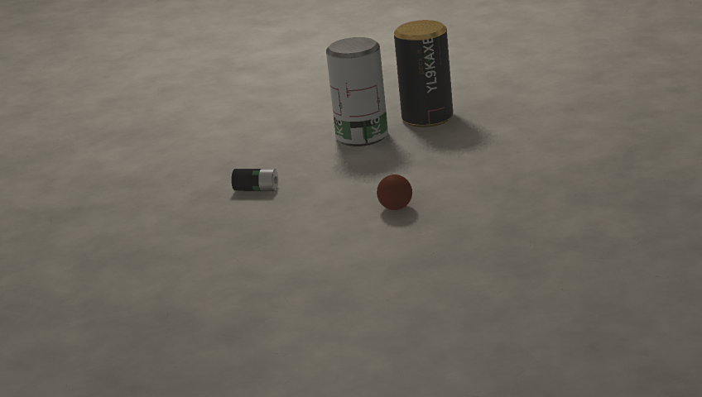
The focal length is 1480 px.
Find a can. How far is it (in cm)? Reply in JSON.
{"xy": [357, 91], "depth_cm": 178.7}
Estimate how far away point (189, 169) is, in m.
1.809
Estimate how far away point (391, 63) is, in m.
2.085
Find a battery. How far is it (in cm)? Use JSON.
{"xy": [254, 179], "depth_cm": 171.5}
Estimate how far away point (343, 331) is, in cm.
141.3
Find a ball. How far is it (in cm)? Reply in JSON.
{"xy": [394, 192], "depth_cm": 162.1}
